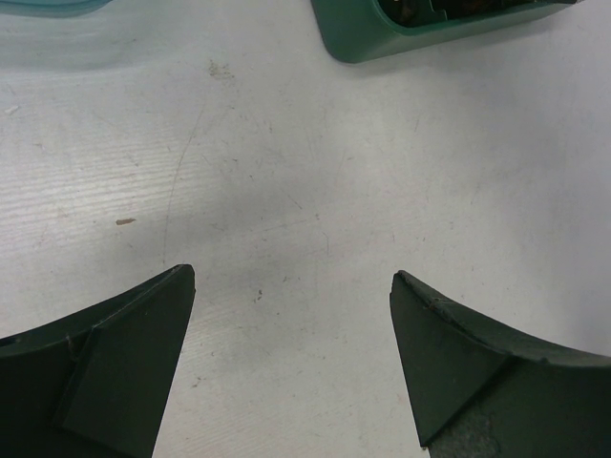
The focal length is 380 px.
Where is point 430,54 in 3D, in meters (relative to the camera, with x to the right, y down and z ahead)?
(0.121, -0.170, 0.355)

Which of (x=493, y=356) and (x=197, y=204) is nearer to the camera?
(x=493, y=356)

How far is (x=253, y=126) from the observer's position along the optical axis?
292 mm

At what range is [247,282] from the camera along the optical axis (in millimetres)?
295

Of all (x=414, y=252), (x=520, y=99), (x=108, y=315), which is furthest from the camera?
(x=520, y=99)

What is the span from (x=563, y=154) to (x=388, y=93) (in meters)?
0.253

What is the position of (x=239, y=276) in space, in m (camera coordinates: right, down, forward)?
(-0.050, 0.033, 0.293)

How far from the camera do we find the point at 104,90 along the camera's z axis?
25.0 centimetres

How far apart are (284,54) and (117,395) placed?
27.9 centimetres

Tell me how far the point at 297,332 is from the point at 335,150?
157 millimetres

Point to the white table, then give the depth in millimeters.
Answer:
[315,162], 314 millimeters

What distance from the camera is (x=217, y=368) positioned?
288mm

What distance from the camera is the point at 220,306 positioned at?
0.943 ft

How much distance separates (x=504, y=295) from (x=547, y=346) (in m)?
0.376

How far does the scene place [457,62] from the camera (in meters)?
0.369

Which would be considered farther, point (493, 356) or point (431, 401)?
point (431, 401)

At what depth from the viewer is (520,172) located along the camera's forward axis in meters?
0.410

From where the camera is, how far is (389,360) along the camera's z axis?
1.153 ft
